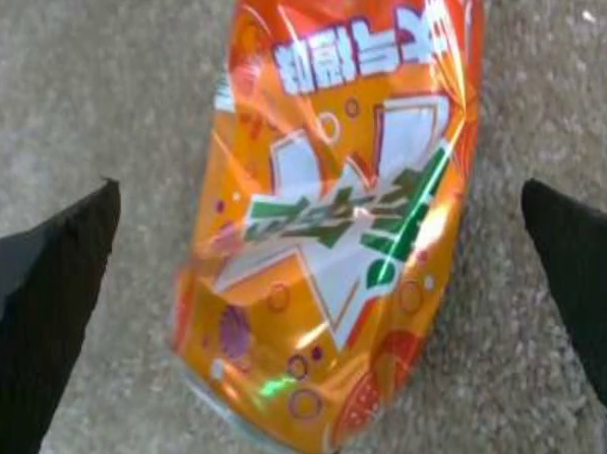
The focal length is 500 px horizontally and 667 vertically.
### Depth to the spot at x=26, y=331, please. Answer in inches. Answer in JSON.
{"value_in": 3.3}

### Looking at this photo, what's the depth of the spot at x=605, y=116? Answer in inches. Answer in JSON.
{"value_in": 5.8}

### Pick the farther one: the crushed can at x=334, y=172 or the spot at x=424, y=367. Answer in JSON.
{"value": "spot at x=424, y=367"}

